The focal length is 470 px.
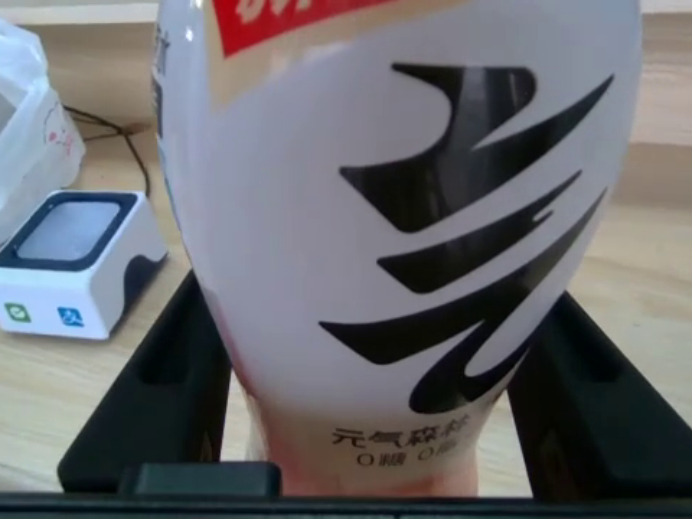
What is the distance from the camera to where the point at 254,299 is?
6.8 cm

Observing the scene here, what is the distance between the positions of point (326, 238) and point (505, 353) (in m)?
0.038

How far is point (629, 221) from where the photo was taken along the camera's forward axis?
16.52 inches

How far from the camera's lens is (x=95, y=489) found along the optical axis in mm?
62

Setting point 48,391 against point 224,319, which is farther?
point 48,391

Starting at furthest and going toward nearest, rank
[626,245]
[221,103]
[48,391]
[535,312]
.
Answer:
1. [626,245]
2. [48,391]
3. [535,312]
4. [221,103]

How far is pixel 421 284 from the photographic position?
0.064m

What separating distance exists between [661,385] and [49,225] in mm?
452

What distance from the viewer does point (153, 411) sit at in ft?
0.240

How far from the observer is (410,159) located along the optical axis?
0.055m

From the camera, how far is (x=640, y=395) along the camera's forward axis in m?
0.077

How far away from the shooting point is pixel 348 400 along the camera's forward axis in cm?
7.6

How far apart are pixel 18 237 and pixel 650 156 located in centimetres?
59.4

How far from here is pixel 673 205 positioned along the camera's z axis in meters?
0.432

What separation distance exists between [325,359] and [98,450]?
0.115ft

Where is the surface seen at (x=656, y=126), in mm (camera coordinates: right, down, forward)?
(326, -140, 502)

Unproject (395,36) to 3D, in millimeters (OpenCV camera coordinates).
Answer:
(5, -23, 49)

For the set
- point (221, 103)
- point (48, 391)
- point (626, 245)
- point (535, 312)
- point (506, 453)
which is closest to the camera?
point (221, 103)

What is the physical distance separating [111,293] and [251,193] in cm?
33.4

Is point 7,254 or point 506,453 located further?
point 7,254

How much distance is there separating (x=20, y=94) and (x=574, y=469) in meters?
0.637

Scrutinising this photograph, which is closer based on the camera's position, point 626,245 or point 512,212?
point 512,212

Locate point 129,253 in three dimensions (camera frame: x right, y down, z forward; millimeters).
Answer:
(-172, -5, 366)
